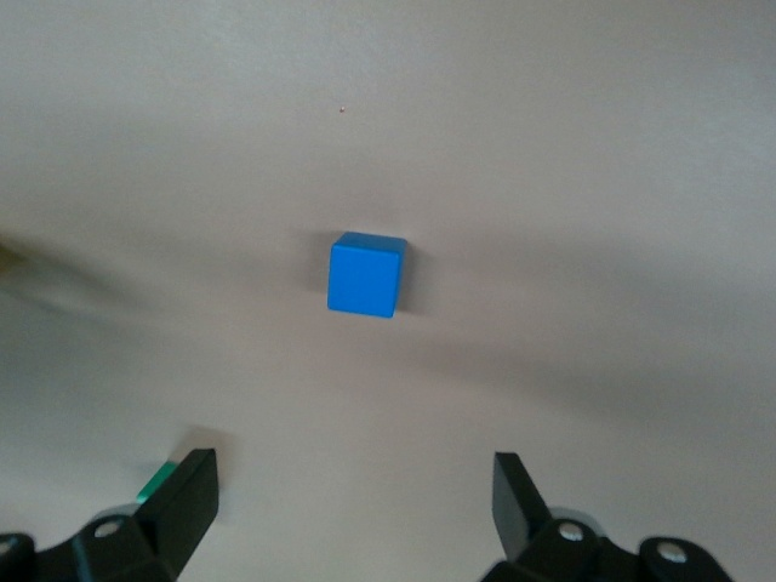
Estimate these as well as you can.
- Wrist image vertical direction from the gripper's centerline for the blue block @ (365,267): Up.
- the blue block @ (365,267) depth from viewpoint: 13.0 inches.
